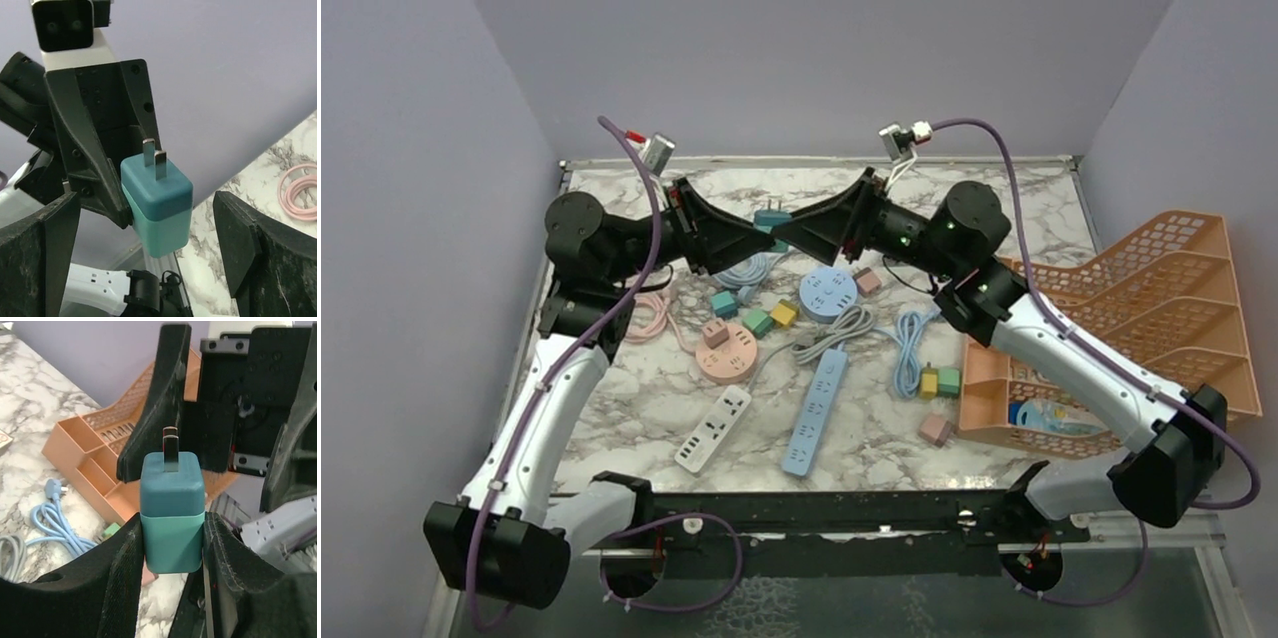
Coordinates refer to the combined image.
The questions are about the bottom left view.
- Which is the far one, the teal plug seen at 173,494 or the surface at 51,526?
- The surface at 51,526.
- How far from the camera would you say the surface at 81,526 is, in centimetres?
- 60 cm.
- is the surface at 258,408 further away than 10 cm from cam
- Yes.
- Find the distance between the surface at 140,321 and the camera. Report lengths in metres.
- 0.77 m.
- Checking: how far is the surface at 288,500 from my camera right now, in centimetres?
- 15 cm.
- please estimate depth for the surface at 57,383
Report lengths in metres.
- 0.83 m.
